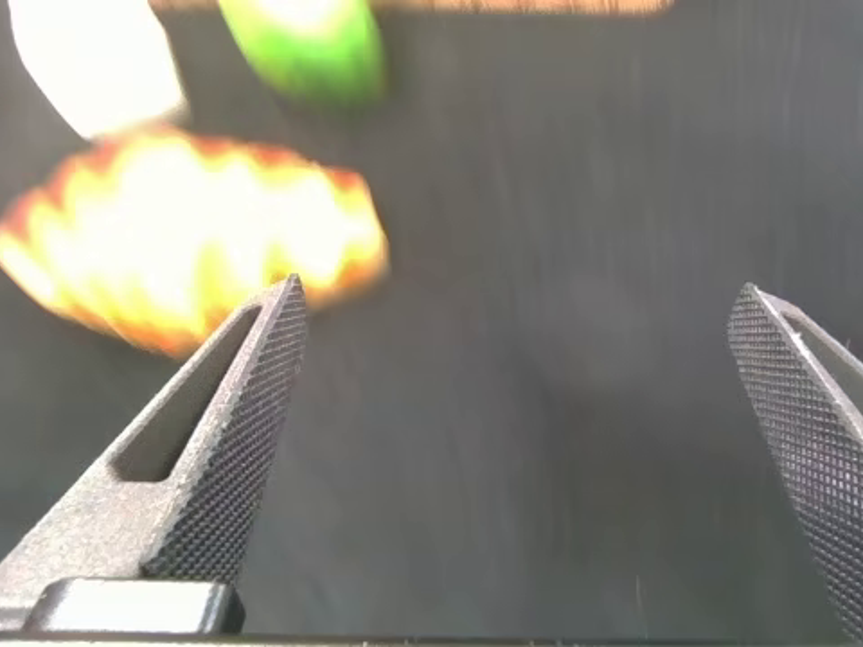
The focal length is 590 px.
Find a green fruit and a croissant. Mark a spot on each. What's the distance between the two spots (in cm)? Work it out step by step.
Green fruit: at (306, 44), depth ~ 27.8 cm
Croissant: at (182, 229), depth ~ 22.7 cm
Offset across the image ~ 10.3 cm
Depth offset = 27.8 - 22.7 = 5.1 cm
Straight-line distance = sqrt(offset across the image**2 + depth offset**2) = sqrt(10.3**2 + 5.1**2) = 11.5 cm
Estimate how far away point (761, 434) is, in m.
0.234
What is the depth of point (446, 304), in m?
0.263
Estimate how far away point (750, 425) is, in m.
0.235
